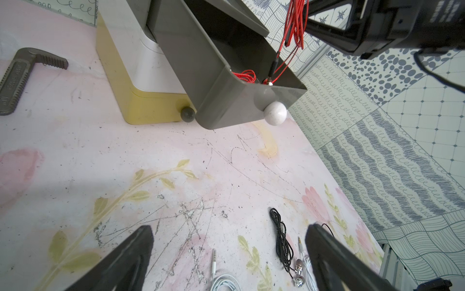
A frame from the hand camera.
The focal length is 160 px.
Sideways adjustment for the white knob? Give it in inches. No need to be exact. Approximately 2 inches to the right.
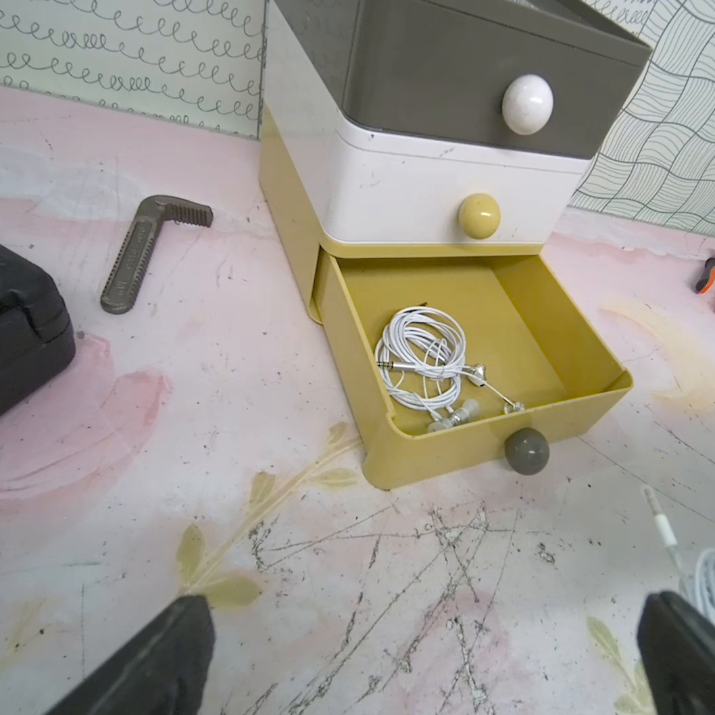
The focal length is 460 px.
Sideways adjustment for the white knob at (526, 101)? Give it in inches. No need to be exact. Approximately 2 inches to the right.
